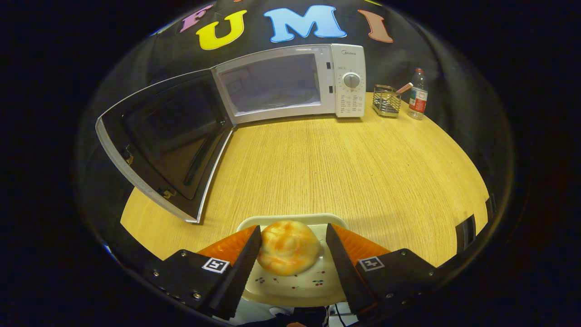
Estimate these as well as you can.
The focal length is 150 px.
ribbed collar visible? No.
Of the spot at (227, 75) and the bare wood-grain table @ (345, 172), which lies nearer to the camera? The bare wood-grain table @ (345, 172) is closer.
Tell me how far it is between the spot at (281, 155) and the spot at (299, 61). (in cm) My estimate is 27.1 centimetres.
